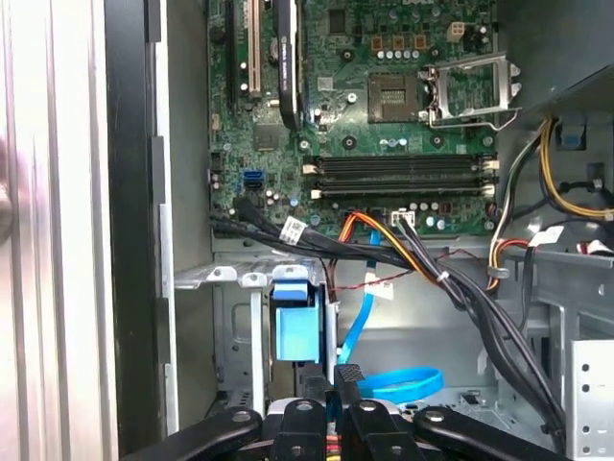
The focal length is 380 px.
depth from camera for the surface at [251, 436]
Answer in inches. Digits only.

4.1

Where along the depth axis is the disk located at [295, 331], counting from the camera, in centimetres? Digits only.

18.9

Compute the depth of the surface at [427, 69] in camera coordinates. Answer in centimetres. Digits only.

32.0

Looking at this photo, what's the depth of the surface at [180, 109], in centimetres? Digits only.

25.4

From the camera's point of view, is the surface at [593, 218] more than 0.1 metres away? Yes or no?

yes

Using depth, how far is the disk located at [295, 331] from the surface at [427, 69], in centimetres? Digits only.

25.3

